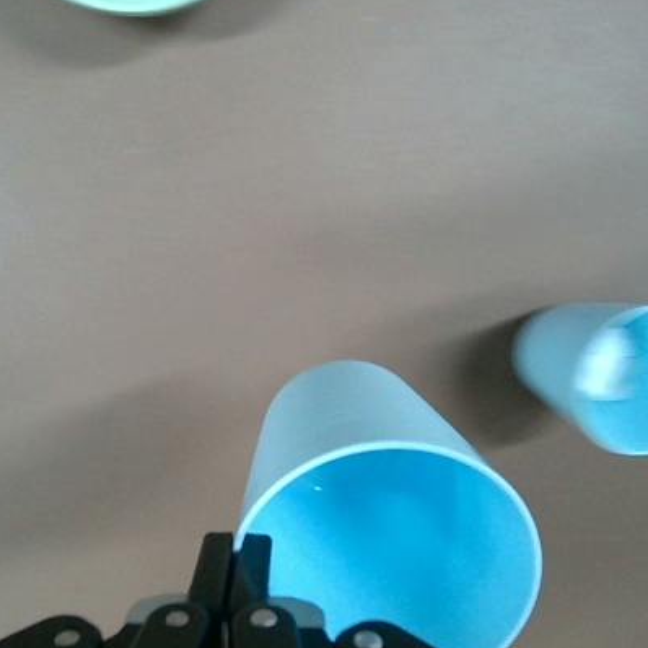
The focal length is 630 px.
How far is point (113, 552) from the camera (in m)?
0.38
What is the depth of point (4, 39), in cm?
31.4
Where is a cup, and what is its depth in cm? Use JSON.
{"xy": [640, 373], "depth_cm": 34.7}
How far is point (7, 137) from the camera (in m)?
0.32
